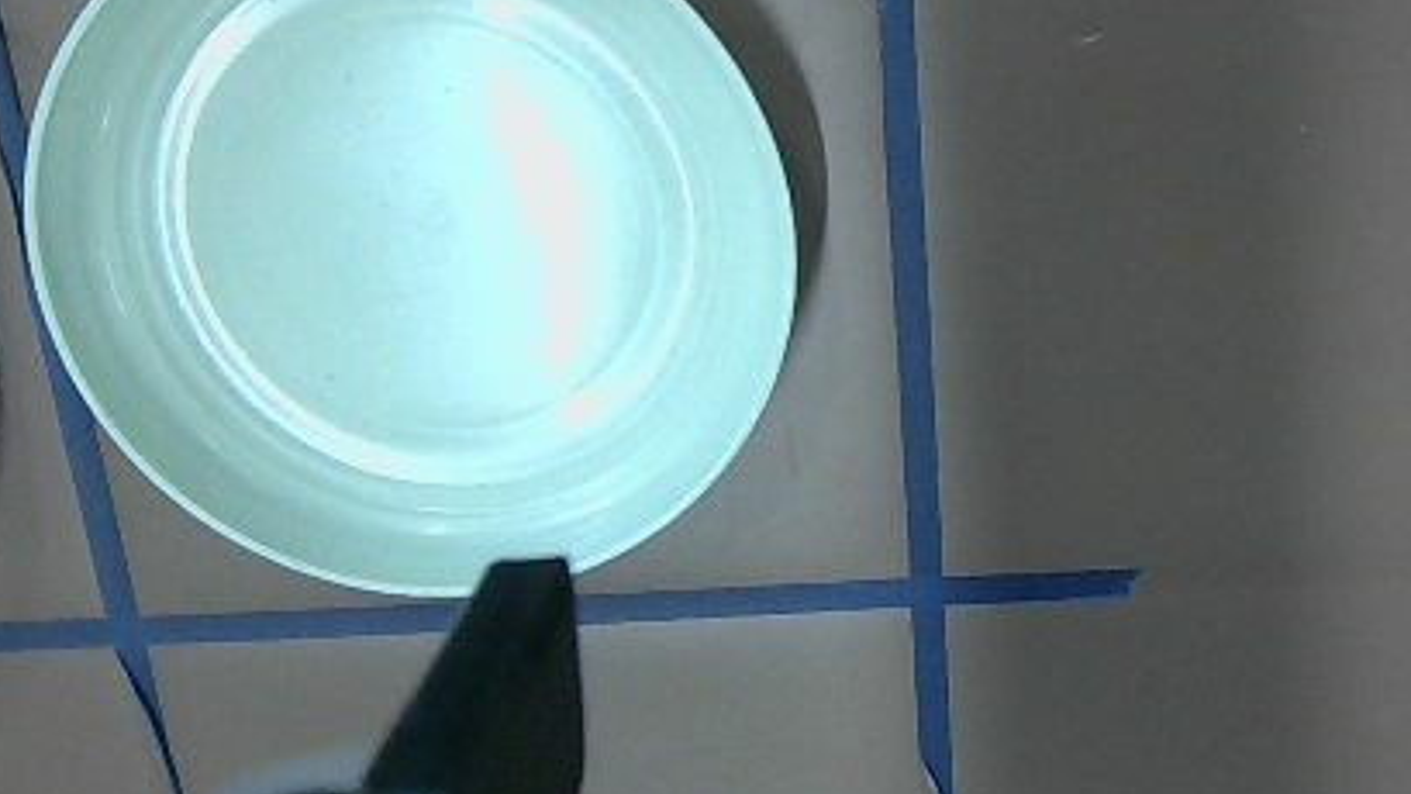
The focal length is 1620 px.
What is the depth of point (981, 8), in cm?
42.1
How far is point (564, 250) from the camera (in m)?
0.433
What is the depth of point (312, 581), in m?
0.471
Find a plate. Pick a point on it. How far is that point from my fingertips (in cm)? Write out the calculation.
Where the fingertips would meet: at (1056, 594), depth ≈ 15.9 cm
Plate: at (412, 205), depth ≈ 42.9 cm
Ahead = object depth − fingertip depth = 42.9 − 15.9 = 27.0 cm
Right of the fingertips ≈ -15.2 cm
Down from the fingertips ≈ -3.8 cm
Distance = √(ahead² + right² + down²) = √(27.0² + (-15.2)² + (-3.8)²) = 31.2 cm
